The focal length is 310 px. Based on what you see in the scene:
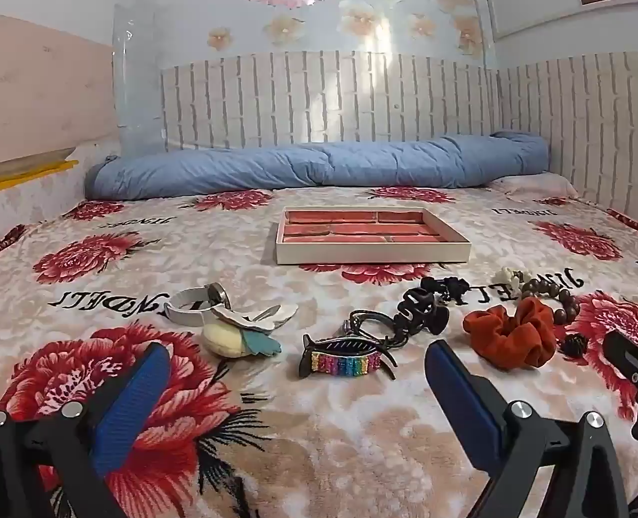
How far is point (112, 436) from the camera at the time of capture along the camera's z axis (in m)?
0.059

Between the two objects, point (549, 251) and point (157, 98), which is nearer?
point (549, 251)

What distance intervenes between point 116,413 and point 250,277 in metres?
0.380

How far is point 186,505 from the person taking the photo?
0.417 feet

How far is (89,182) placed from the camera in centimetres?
99.5

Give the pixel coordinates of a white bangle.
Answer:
(188, 307)

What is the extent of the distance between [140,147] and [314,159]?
3.168 feet

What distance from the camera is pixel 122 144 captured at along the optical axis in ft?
4.203

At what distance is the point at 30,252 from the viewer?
0.553 meters

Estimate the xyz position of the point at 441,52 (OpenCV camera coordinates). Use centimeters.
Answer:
(66.8, -108.1, 127.7)

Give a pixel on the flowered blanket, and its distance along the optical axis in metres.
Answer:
[346, 464], 0.164 metres

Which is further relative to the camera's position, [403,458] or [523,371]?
[523,371]

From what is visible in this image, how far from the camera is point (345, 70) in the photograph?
130.7cm

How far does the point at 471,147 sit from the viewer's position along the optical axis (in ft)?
3.552

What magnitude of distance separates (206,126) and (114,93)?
21.36 inches

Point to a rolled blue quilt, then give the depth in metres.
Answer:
(321, 165), 1.069 metres

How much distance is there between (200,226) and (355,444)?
0.607 m

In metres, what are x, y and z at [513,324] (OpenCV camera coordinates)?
(0.187, 0.062, 0.249)

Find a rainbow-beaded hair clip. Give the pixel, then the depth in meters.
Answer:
(346, 363), 0.246 meters

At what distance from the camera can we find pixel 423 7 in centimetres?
116.9

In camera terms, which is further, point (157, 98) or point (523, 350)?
point (157, 98)
